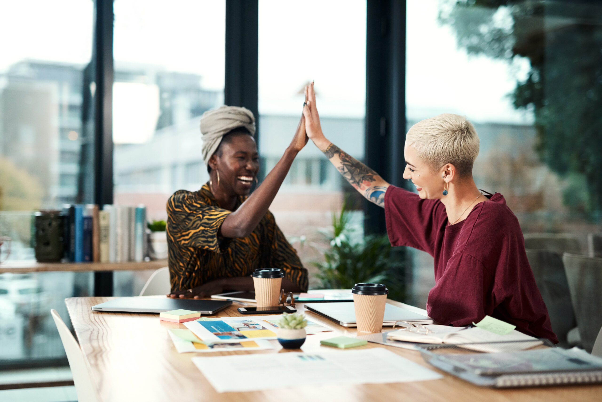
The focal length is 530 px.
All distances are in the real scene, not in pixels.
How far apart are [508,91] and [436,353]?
3.04m

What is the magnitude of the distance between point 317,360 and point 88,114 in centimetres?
300

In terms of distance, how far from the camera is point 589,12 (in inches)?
141

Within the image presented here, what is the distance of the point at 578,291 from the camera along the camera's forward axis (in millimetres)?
2801

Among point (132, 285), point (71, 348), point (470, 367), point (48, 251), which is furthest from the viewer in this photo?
point (132, 285)

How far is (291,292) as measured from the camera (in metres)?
1.84

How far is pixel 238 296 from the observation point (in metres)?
1.85

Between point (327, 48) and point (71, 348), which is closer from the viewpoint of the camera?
point (71, 348)

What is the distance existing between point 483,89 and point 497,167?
1.86 feet

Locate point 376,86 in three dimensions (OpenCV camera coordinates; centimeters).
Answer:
(60, -90, 416)

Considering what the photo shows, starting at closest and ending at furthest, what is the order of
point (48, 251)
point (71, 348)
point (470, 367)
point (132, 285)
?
point (470, 367) → point (71, 348) → point (48, 251) → point (132, 285)

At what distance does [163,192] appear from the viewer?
368 centimetres

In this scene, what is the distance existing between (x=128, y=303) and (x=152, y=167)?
2.09 m

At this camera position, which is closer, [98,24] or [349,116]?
[98,24]

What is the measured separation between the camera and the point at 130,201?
3578 millimetres

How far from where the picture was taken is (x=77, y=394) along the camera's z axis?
1401 millimetres

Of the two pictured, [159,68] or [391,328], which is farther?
[159,68]

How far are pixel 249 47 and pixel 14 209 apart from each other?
6.21 feet

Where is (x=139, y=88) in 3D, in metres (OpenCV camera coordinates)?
(-1.10, -0.77, 3.60)

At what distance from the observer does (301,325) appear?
3.79 ft

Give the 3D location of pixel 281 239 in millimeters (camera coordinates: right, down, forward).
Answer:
(-87, 171, 2326)

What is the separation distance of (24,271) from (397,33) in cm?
302

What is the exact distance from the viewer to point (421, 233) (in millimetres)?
2008
